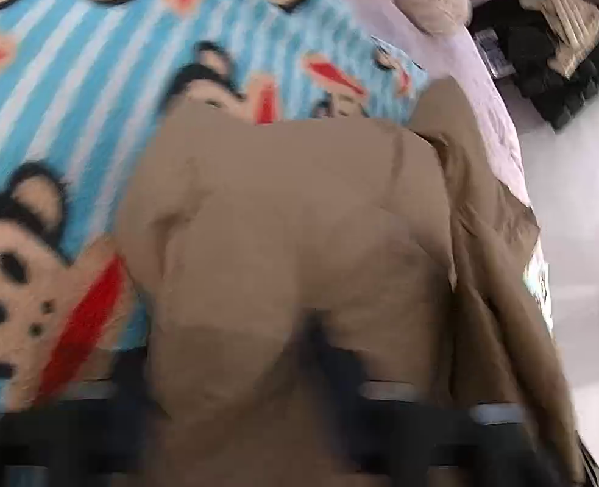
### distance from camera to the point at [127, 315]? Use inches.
4.3 in

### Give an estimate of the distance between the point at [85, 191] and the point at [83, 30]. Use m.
0.067 m

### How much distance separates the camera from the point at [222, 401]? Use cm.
9.7 cm

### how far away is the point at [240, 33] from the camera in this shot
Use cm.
17.4 cm

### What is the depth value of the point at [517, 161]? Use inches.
35.7 in

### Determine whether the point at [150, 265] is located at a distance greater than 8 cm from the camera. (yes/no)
yes

